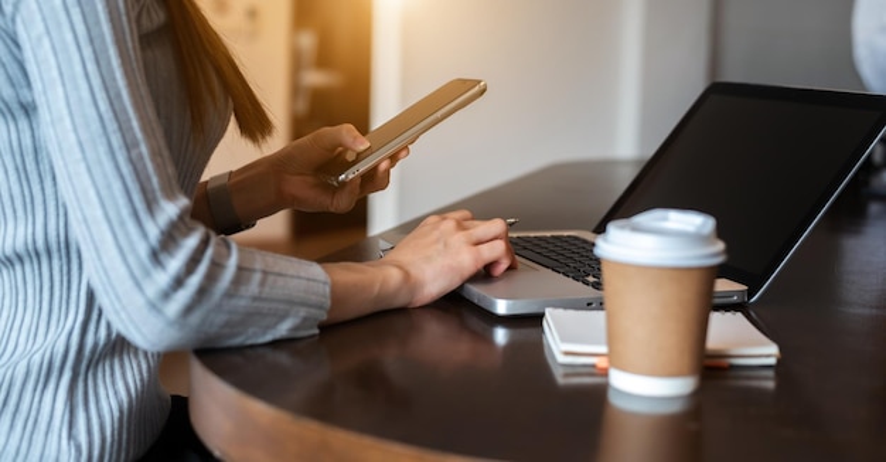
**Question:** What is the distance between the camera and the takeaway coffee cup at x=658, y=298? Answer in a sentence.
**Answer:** Seen from the camera, the takeaway coffee cup at x=658, y=298 lies at a depth of 115 centimetres.

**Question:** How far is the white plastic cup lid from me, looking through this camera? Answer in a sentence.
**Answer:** The white plastic cup lid appears at a camera distance of 114 centimetres.

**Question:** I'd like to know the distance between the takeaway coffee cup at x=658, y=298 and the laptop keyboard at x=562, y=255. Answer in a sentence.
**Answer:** Measured point to point, the takeaway coffee cup at x=658, y=298 and the laptop keyboard at x=562, y=255 are 44 centimetres apart.

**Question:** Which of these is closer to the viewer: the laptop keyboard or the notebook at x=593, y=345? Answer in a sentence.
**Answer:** Of the laptop keyboard and the notebook at x=593, y=345, the shallower in depth is the notebook.

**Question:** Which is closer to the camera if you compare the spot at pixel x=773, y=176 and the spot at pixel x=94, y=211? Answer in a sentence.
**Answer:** Looking at the spot at pixel x=773, y=176 and the spot at pixel x=94, y=211, the camera sits closer to the spot at pixel x=94, y=211.

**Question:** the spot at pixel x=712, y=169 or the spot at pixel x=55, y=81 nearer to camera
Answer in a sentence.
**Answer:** When the spot at pixel x=712, y=169 and the spot at pixel x=55, y=81 are compared by distance to the camera, the closer is the spot at pixel x=55, y=81.

